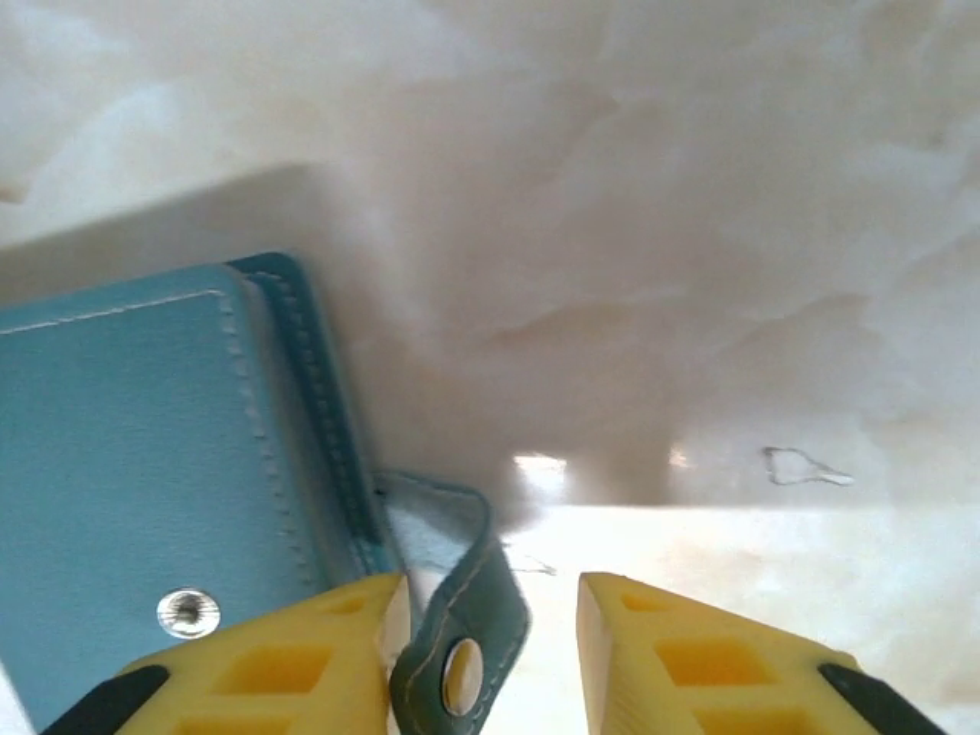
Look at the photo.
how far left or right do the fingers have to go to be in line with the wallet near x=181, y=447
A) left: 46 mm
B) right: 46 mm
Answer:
A) left: 46 mm
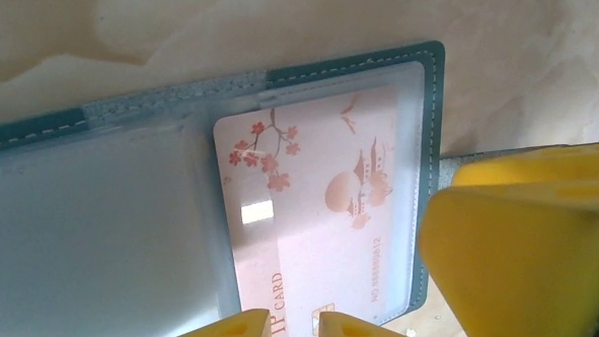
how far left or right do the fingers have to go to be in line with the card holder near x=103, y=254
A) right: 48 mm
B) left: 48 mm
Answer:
B) left: 48 mm
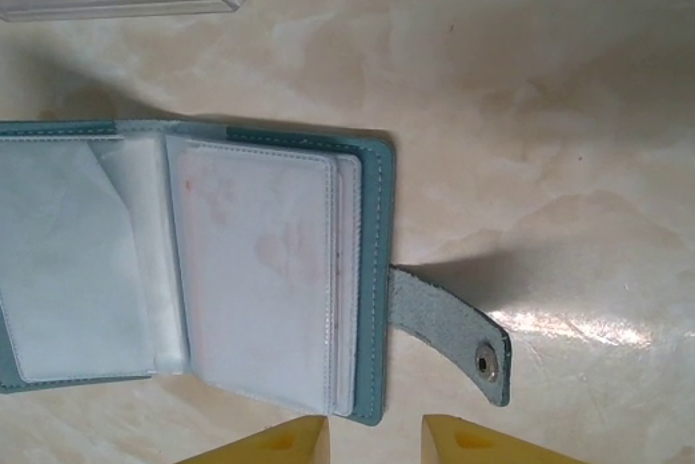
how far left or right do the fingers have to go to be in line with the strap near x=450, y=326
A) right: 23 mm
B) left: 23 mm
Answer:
A) right: 23 mm
